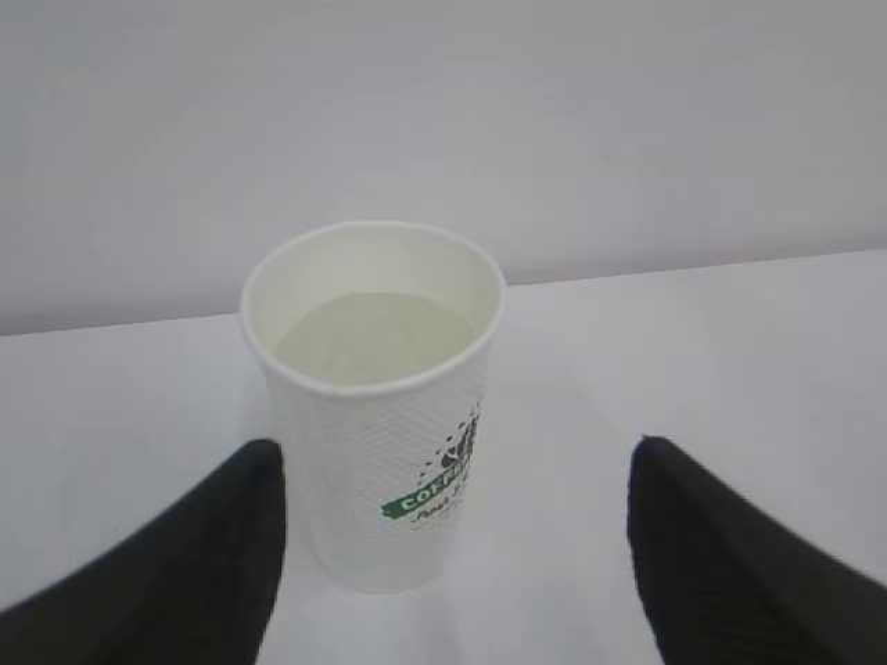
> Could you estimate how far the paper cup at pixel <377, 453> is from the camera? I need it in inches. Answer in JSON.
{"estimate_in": 7.6}
